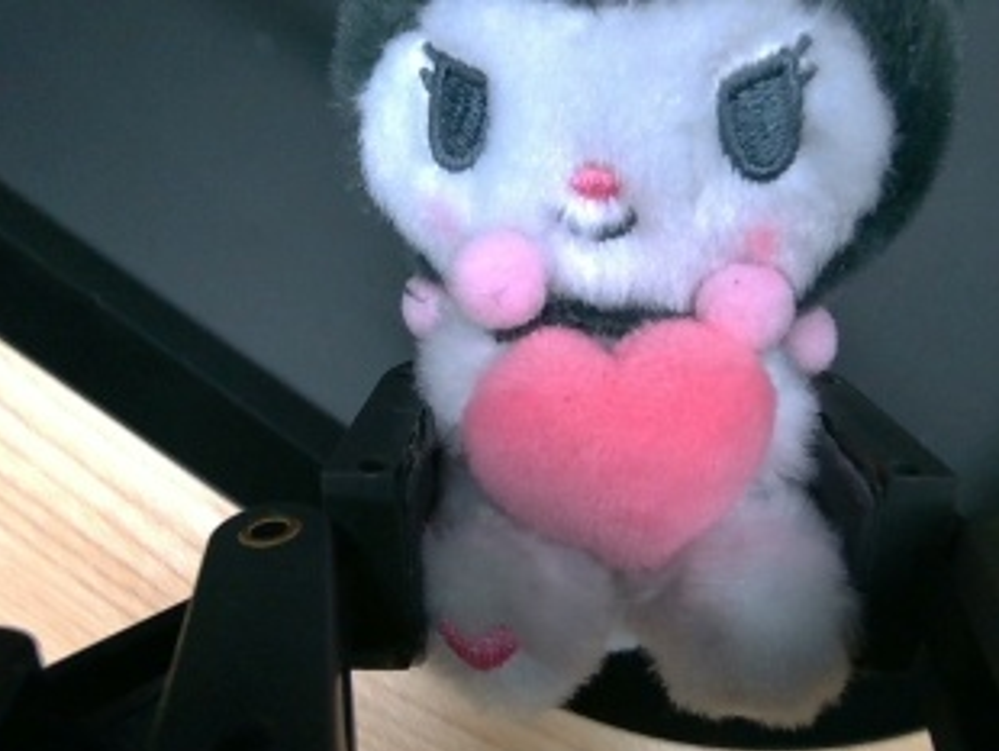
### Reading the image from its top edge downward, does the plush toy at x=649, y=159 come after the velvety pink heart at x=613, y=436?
No

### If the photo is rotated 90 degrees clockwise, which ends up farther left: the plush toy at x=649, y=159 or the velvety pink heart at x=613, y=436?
The velvety pink heart

